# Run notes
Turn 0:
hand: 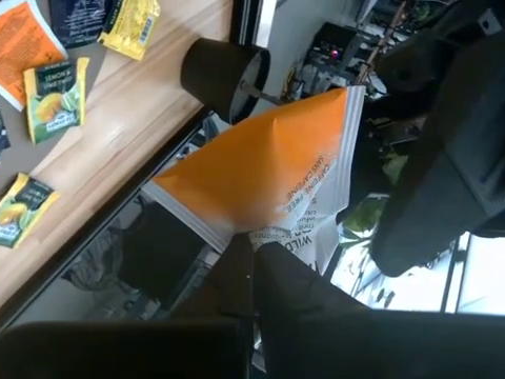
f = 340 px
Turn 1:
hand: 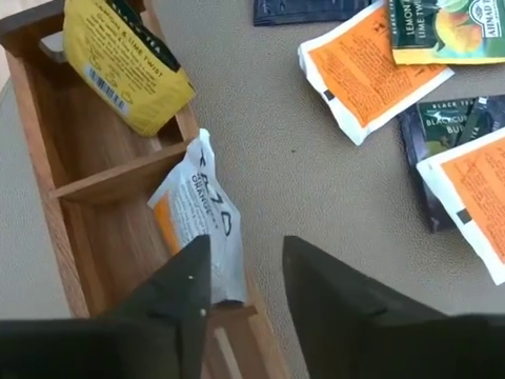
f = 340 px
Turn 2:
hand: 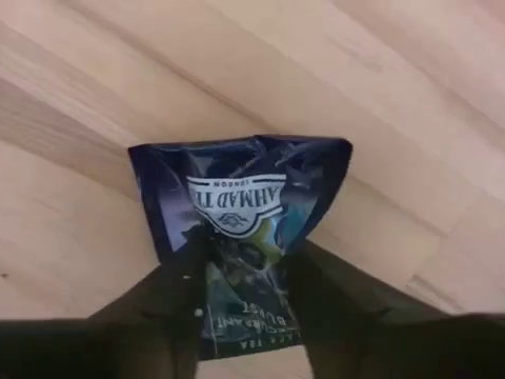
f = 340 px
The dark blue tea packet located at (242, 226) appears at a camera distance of 3.5 inches.
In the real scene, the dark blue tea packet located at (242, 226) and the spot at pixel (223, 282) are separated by 0.7 inches, point to point.
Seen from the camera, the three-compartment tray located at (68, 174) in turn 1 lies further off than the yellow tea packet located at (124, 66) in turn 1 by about 1.0 inches.
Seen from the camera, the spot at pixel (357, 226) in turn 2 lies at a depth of 4.2 inches.
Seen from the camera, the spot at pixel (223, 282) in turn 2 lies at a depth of 3.6 inches.
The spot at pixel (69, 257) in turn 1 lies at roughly 5.6 inches from the camera.
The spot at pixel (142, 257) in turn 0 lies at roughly 88.3 inches from the camera.
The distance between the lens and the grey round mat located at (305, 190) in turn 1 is 7.9 inches.
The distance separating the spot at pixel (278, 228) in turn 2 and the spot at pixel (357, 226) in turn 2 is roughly 1.2 inches.
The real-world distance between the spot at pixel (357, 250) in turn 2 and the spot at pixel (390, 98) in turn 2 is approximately 1.8 inches.
